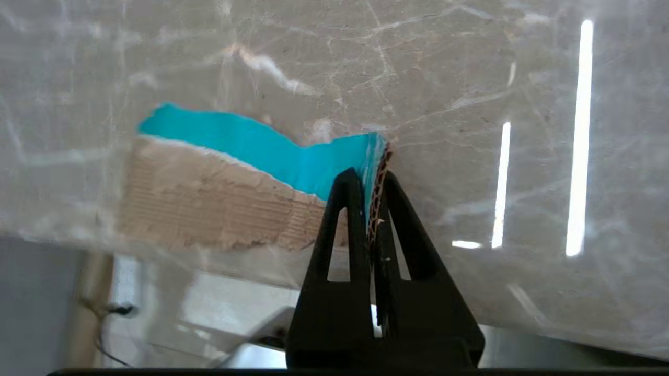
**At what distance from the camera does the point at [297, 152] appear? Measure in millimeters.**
about 150 millimeters

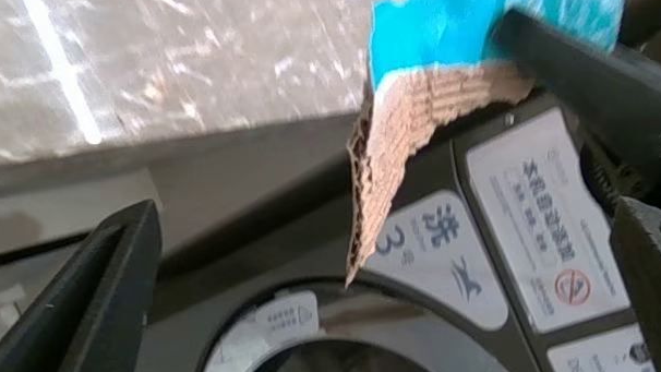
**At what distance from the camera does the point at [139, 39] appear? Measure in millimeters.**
about 437 millimeters

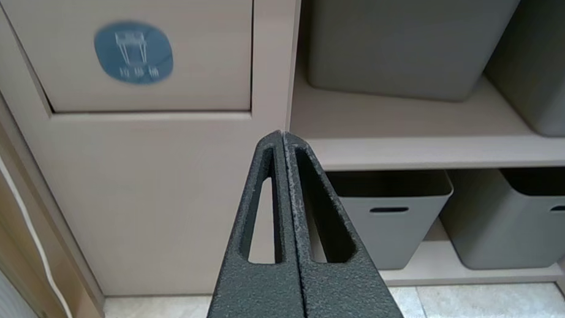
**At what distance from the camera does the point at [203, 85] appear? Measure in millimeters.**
about 558 millimeters

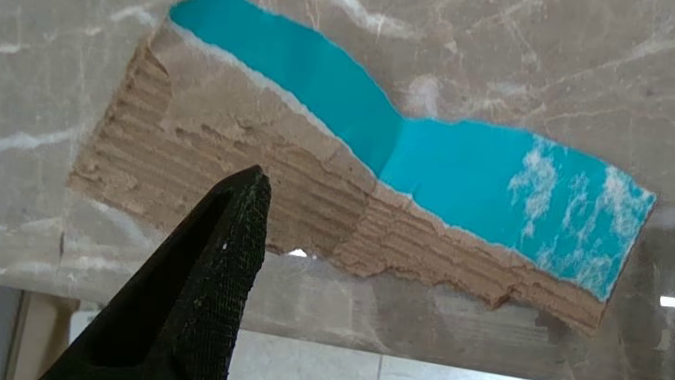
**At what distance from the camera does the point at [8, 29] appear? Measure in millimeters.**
about 235 millimeters

